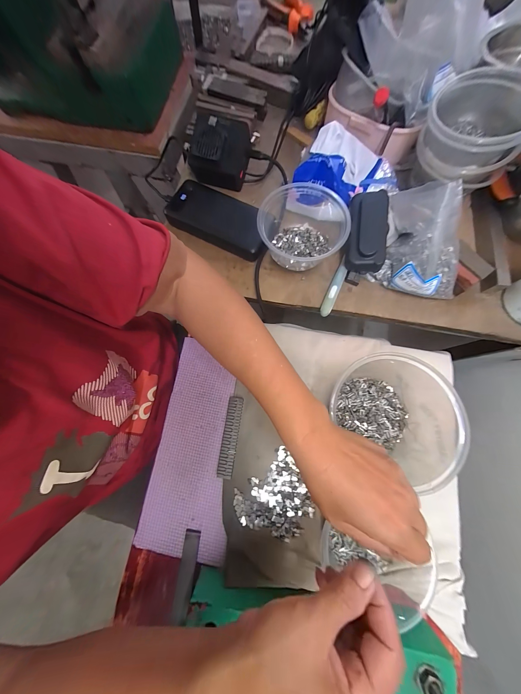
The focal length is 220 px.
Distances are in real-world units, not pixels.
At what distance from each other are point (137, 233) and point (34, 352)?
122 mm

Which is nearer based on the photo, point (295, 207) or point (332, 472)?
point (332, 472)

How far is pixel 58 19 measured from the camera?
308 millimetres

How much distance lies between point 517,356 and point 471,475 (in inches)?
9.56

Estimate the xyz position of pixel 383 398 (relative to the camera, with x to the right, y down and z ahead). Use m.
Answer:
(0.165, 0.069, 0.297)

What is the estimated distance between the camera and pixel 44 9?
0.301 metres

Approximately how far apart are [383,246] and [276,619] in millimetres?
368

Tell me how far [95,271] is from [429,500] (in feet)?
1.434

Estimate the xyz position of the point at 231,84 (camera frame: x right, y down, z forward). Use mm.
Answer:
(-50, -442, 372)

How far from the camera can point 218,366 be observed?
1.051ft

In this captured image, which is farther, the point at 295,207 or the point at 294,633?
the point at 295,207

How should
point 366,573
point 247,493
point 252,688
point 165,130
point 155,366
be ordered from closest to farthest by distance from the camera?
1. point 252,688
2. point 366,573
3. point 247,493
4. point 155,366
5. point 165,130

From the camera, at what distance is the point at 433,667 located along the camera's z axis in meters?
0.202

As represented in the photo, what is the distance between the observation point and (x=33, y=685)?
6.58 inches

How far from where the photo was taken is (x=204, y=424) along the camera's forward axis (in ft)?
0.990

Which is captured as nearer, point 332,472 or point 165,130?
point 332,472

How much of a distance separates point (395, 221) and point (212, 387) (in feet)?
1.112

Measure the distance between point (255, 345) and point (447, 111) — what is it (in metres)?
0.401

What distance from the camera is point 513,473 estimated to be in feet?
1.260

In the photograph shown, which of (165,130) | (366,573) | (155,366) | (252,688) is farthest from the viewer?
(165,130)

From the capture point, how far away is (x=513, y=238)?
1.064 feet

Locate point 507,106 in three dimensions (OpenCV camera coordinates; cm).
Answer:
(29.2, -28.4, 26.1)

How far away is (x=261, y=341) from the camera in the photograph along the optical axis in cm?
20.6
